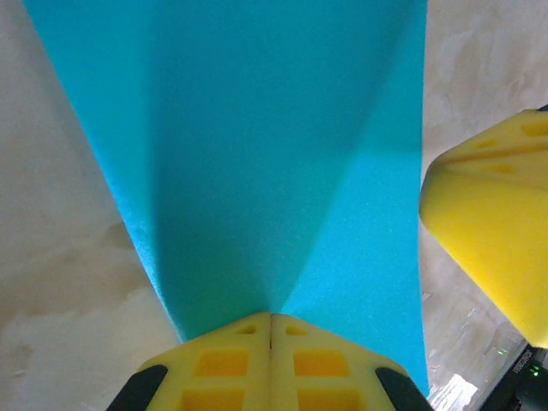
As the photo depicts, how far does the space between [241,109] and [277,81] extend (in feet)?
0.035

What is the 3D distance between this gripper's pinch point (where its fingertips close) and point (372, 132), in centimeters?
6.3

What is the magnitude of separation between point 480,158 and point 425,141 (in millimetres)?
45

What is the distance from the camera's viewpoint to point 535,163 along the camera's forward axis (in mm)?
67

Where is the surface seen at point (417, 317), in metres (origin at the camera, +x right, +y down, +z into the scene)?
(0.069, 0.051, 0.156)

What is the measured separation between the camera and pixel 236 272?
8.0cm

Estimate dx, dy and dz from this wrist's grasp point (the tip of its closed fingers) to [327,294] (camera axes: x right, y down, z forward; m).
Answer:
(0.018, -0.007, 0.012)

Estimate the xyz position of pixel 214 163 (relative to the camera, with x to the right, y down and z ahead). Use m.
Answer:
(-0.011, -0.009, 0.068)

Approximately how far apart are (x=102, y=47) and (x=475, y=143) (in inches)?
3.29

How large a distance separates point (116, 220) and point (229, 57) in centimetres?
3.7

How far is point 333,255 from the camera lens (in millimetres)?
101

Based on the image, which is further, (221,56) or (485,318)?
(485,318)

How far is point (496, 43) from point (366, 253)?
9.6cm

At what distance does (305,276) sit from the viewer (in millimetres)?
96

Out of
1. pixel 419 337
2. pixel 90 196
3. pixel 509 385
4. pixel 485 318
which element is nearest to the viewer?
pixel 90 196

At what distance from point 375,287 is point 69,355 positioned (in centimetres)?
9.7

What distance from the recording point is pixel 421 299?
157mm

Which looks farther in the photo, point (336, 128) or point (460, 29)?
point (460, 29)

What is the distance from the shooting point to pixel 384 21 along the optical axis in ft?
0.282

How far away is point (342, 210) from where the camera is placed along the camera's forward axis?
0.097 metres

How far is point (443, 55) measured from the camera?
108 mm

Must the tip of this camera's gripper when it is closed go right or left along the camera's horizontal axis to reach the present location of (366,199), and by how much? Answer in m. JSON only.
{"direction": "right", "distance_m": 0.029}

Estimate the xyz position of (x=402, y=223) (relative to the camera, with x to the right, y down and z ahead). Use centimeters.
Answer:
(4.8, 0.6, 12.1)

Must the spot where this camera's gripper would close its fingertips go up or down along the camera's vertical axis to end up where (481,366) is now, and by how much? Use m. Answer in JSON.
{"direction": "down", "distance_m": 0.098}

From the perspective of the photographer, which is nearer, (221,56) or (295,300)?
(221,56)

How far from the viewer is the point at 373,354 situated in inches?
2.68

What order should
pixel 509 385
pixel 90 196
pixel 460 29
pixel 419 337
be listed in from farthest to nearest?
pixel 509 385, pixel 419 337, pixel 460 29, pixel 90 196
